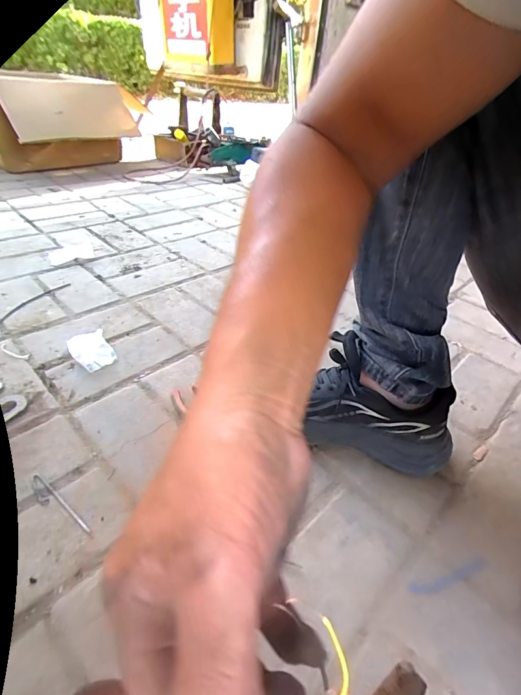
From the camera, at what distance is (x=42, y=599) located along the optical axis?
31.6 centimetres

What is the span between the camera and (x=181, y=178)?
1.501 meters

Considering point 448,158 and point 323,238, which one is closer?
point 323,238

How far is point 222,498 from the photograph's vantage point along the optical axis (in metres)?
0.114

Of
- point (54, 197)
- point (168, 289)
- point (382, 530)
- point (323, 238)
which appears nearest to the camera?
point (323, 238)

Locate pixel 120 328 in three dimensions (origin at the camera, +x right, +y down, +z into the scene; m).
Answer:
(-0.240, -0.033, 0.627)

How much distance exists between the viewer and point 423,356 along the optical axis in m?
0.401

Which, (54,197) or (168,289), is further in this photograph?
(54,197)

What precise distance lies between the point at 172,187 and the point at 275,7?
74.6cm

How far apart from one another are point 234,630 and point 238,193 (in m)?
1.465

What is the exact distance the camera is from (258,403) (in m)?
0.145

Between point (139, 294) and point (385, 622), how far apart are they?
2.079ft

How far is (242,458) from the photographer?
12.5 centimetres

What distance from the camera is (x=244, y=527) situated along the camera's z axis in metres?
0.110

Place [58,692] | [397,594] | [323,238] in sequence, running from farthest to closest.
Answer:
[397,594], [58,692], [323,238]

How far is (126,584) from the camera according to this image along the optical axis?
0.393ft

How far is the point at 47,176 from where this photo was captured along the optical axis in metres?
1.285

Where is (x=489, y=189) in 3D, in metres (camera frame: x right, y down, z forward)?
(0.199, -0.137, 0.318)

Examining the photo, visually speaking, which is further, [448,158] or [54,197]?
[54,197]

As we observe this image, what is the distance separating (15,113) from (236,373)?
155.9 cm

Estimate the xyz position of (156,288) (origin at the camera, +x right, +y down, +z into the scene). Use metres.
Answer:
(-0.212, -0.120, 0.746)

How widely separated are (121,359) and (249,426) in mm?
476

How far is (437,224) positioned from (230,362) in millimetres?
272
